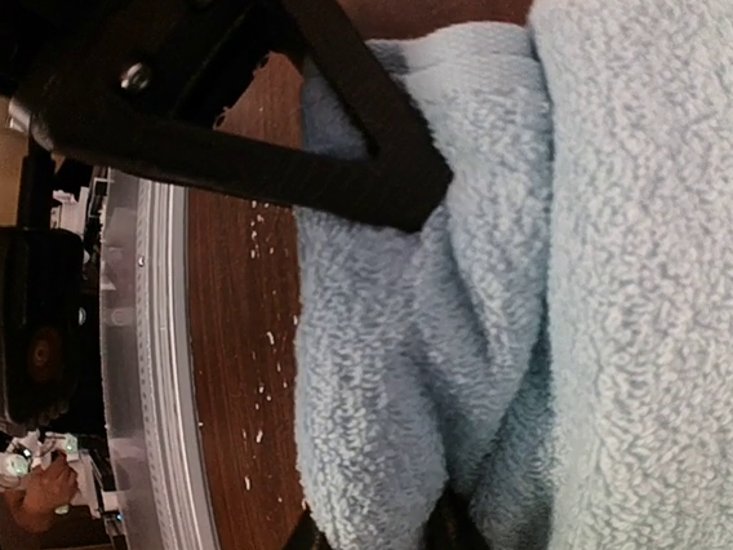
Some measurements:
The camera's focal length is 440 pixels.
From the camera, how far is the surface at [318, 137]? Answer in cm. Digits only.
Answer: 8.3
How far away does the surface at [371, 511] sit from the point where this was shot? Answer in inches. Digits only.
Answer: 2.9
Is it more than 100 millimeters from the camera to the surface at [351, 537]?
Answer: no
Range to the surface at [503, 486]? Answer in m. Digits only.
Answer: 0.081
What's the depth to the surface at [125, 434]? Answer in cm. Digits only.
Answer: 48.7
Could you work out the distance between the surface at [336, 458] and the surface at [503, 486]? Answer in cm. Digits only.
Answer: 3.6
